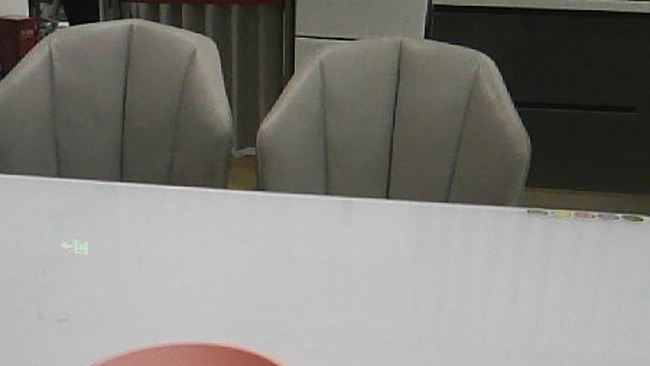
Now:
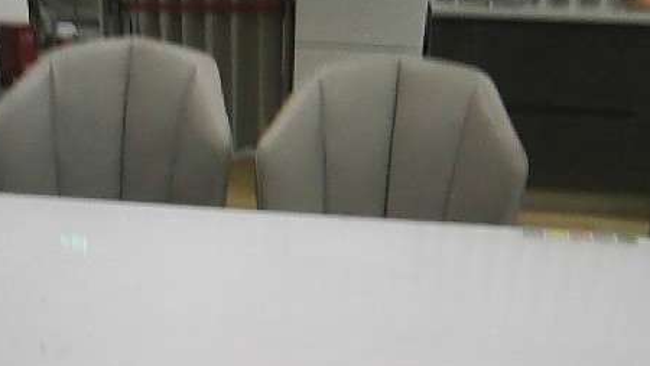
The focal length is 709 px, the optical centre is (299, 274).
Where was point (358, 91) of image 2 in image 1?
[360, 74]
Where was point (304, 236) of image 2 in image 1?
[305, 212]
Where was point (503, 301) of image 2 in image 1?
[507, 274]
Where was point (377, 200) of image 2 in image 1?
[379, 185]
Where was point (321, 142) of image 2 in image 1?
[322, 125]
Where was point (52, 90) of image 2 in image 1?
[52, 72]
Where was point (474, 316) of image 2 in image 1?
[478, 287]
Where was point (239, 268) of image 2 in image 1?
[239, 242]
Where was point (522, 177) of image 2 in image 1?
[524, 162]
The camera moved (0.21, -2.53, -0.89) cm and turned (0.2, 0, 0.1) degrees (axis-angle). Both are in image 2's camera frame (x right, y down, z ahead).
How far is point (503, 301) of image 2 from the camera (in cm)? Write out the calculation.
Same point in image 1: (507, 274)
Lens distortion: small
With the camera's turn undone = (507, 274) rotated by (-0.2, 0, -0.1) degrees = (507, 276)
Disparity in y = 276 − 301 = -25 px
Pixels from centre = 276 − 274 = 2 px
Depth = (focal length × move down − pixels from centre × move ahead) ÷ disparity = (709 × (-2.53) − 2 × (-0.89)) ÷ (-25) = (-1793.77 − (-1.78)) ÷ (-25) = -1791.99 ÷ (-25) = 71.7 cm
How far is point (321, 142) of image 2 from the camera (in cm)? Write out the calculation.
Same point in image 1: (322, 125)
Lens distortion: small
With the camera's turn undone = (322, 125) rotated by (-0.2, 0, -0.1) degrees = (322, 128)
Disparity in y = 128 − 142 = -14 px
Pixels from centre = 128 − 274 = -146 px
Depth = (focal length × move down − pixels from centre × move ahead) ÷ disparity = (709 × (-2.53) − (-146) × (-0.89)) ÷ (-14) = (-1793.77 − 129.94) ÷ (-14) = -1923.71 ÷ (-14) = 137.4 cm
